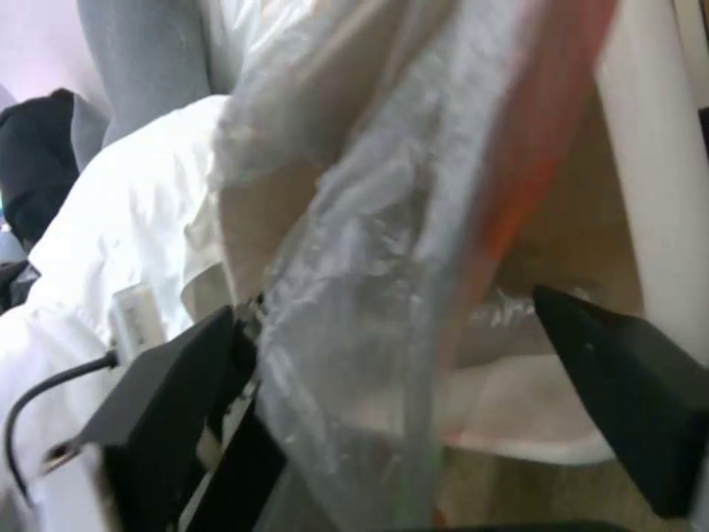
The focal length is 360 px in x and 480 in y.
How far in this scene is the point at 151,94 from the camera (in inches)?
22.11

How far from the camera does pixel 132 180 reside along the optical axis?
36.6 centimetres

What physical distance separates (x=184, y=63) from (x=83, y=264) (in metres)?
0.336

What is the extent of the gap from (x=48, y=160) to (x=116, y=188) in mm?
1292

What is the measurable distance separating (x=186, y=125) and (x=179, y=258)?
143 millimetres

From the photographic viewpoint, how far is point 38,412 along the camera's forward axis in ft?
1.101

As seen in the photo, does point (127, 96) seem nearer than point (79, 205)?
No

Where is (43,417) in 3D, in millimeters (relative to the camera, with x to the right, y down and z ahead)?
(-293, 105, 337)

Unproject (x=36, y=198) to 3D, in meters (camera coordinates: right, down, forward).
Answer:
(-1.138, -0.186, 1.277)

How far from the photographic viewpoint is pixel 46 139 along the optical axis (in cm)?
128.6

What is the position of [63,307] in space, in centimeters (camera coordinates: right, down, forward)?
(-29.7, 3.0, 36.3)

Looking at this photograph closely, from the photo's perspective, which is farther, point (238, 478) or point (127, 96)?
point (127, 96)

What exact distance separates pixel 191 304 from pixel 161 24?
0.421 metres

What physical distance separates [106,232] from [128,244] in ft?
0.091

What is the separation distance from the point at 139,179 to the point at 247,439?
275 millimetres

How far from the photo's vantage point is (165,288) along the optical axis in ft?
1.088

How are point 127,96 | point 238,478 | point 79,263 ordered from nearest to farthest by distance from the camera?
point 79,263 → point 238,478 → point 127,96

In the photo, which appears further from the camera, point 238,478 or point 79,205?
point 238,478

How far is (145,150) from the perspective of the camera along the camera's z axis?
1.265ft

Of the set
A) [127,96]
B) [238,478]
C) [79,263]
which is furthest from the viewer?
[127,96]

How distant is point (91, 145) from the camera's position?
1152mm

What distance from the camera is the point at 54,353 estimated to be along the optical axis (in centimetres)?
35.2

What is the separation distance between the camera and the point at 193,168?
371mm
